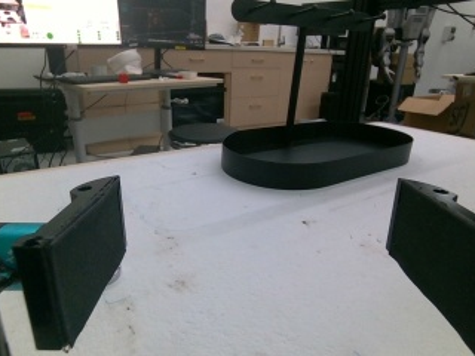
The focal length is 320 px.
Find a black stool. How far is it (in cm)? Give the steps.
Location: (190, 135)
Edges: (170, 137), (235, 129)
Size in pixels = √((235 − 170)² + (137 − 129)²) = 65 px
Actual size ≈ 29.3 cm
Distance from the camera = focal length × actual size / size in pixels = 320 × 29.3 / 65 = 144.2 cm
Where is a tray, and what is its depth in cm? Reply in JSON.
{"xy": [310, 166], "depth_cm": 33.7}
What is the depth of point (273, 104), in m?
3.221
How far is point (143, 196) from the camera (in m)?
0.317
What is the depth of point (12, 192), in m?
0.319
